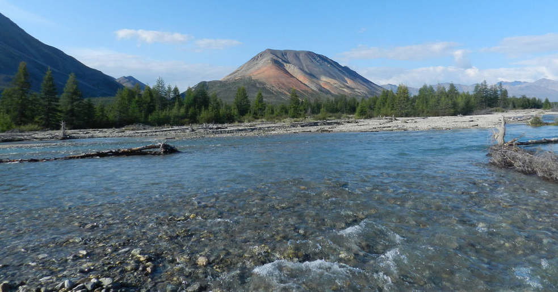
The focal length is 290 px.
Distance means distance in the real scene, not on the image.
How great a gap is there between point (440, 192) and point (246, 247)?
663 cm

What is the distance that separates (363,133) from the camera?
3609 cm

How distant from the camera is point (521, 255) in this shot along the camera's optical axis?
510 cm

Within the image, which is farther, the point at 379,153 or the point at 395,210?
the point at 379,153

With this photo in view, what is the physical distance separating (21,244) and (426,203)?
9193mm

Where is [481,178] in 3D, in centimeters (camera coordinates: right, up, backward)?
(745, -121, -1074)

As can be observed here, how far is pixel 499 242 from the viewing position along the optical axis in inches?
219

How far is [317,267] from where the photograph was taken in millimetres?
4801

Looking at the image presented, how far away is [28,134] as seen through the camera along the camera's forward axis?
3738cm

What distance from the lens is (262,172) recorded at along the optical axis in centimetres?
1285

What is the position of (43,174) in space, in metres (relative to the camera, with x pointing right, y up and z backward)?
(-10.40, -1.26, -12.93)

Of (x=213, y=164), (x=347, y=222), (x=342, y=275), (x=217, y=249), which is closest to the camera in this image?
(x=342, y=275)

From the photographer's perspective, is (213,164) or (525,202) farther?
(213,164)

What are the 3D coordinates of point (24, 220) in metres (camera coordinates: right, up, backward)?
(-5.98, -1.76, -6.88)

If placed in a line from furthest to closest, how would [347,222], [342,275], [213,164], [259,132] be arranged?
1. [259,132]
2. [213,164]
3. [347,222]
4. [342,275]

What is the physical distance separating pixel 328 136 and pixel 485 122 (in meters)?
32.3

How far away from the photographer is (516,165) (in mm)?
11688

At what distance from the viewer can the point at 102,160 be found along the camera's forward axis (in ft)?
55.7

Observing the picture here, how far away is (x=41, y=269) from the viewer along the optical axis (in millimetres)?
4590

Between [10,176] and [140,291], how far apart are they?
42.0 feet

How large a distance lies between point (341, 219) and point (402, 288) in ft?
9.11

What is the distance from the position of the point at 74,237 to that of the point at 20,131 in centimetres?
4807

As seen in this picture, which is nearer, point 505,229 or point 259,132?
point 505,229
